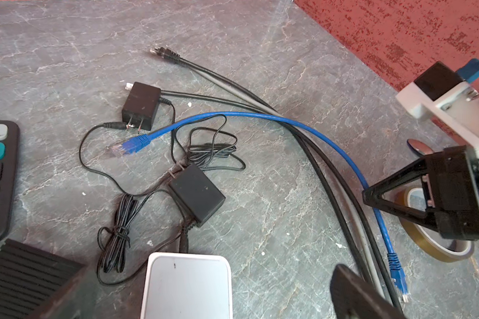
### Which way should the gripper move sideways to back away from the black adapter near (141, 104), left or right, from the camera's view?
right

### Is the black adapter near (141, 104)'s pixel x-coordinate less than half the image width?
yes

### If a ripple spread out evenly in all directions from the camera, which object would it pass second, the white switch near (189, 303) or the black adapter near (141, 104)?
the black adapter

